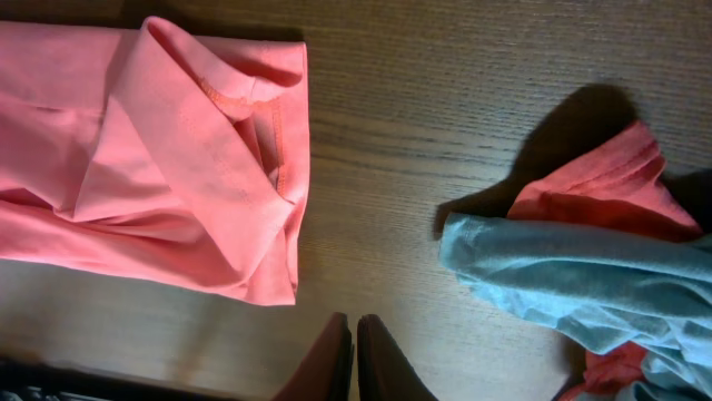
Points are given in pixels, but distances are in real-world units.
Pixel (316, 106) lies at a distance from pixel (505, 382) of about 27 cm.
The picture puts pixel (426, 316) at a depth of 27 cm.
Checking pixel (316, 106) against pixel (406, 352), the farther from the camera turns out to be pixel (406, 352).
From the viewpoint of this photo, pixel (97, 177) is 21 cm away.
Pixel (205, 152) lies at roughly 18 cm from the camera.
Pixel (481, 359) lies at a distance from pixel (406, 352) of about 6 cm.
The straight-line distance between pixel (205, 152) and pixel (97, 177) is 8 cm.
